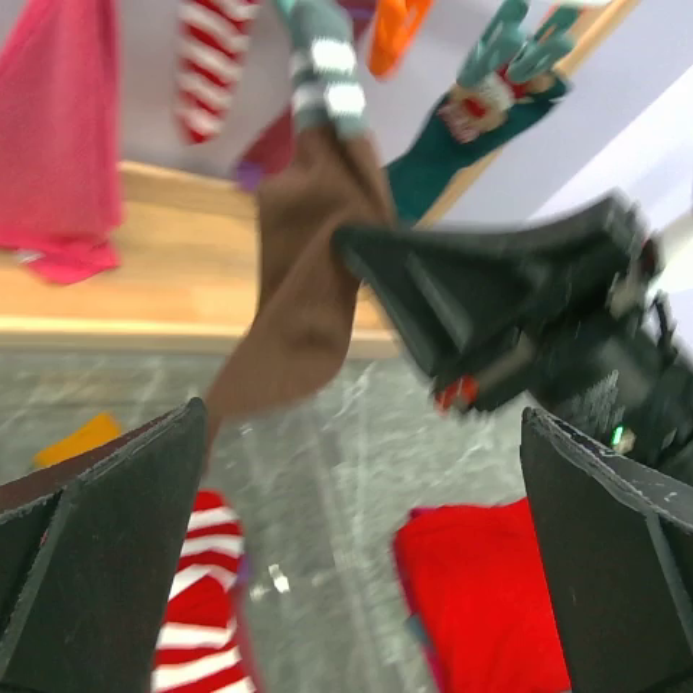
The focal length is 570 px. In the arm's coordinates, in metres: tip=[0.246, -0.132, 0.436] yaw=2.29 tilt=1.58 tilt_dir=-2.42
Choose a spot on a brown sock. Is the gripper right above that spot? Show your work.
Brown sock: at (292, 352)
Spot straight below the gripper: (64, 670)
Error right in the picture ≈ 0.014 m
Error up in the picture ≈ 0.093 m
Picture right, in the arm's axes = (cos(yaw), sin(yaw)) = (cos(2.29), sin(2.29)) = (-0.659, 0.752)
Picture up, in the arm's axes = (-sin(yaw), cos(yaw)) = (-0.752, -0.659)
Move = error right × picture right + error up × picture up = 0.014 × (-0.659, 0.752) + 0.093 × (-0.752, -0.659) = (-0.079, -0.051) m
Target = tip + move = (0.246, -0.132) + (-0.079, -0.051) = (0.167, -0.183) m
Length of the move = √((-0.079)² + (-0.051)²) = 0.094 m
Lined up (within 0.02 m)? 0.094 ≥ 0.02, so no
